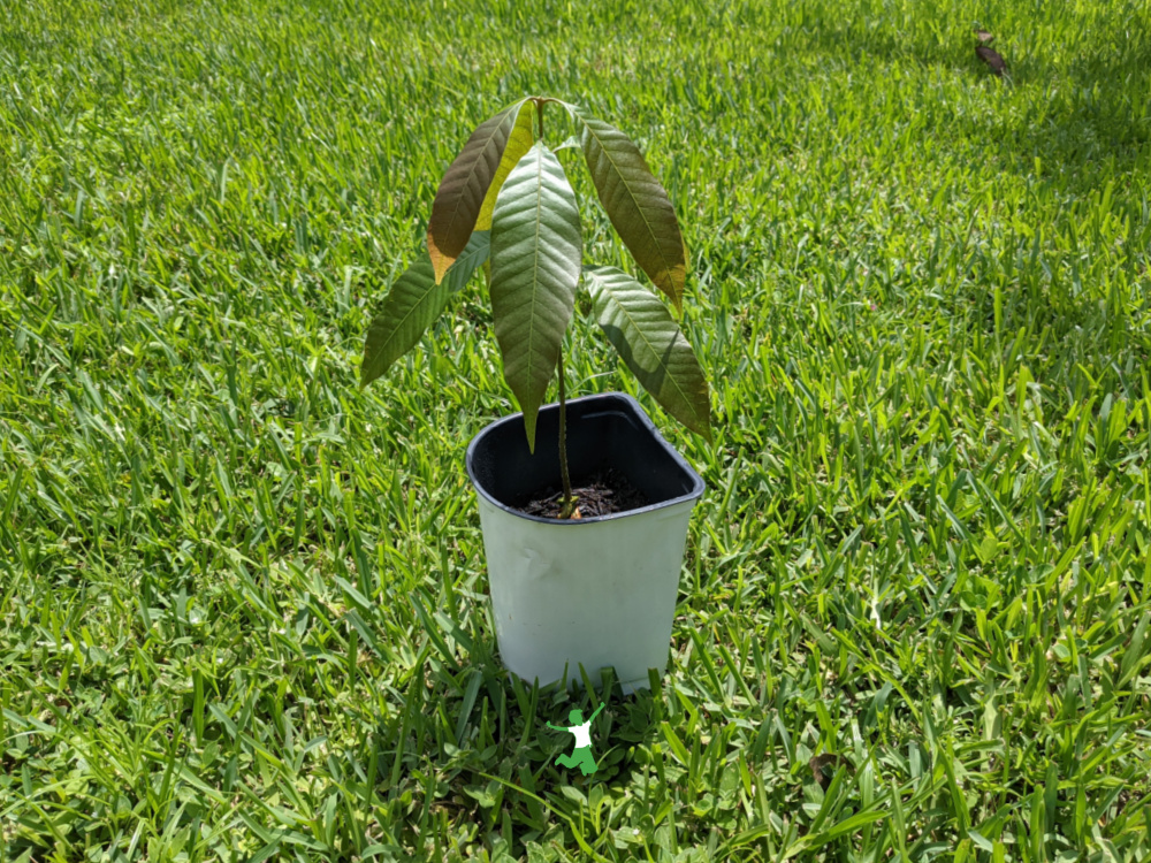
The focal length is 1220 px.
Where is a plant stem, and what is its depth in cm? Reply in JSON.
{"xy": [563, 403], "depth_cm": 85.3}
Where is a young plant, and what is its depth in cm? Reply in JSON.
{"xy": [550, 266], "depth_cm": 69.9}
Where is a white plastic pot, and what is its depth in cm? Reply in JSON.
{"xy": [587, 556], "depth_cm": 81.7}
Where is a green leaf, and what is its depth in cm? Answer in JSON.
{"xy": [534, 274], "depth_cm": 69.7}
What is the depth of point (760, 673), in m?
0.940
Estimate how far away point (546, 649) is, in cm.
88.5
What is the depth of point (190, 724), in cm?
90.5
